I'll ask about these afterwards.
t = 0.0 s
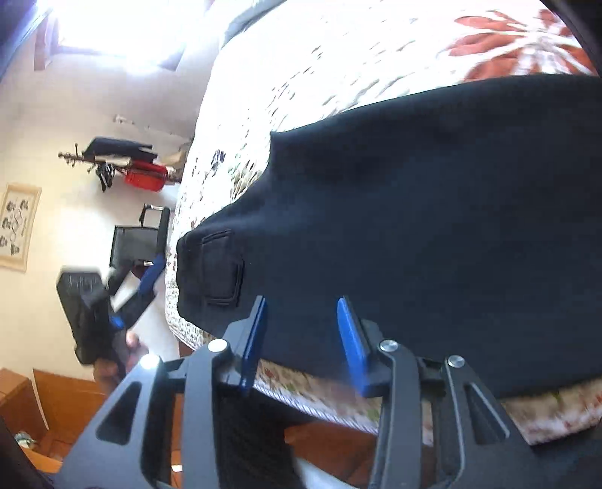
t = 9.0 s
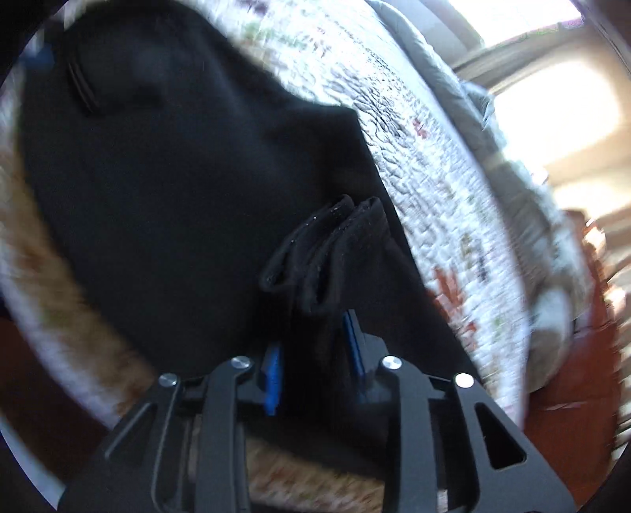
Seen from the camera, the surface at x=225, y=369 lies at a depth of 7 cm.
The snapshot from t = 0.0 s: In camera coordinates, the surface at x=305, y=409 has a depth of 19 cm.
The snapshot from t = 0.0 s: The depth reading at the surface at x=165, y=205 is 215 cm.
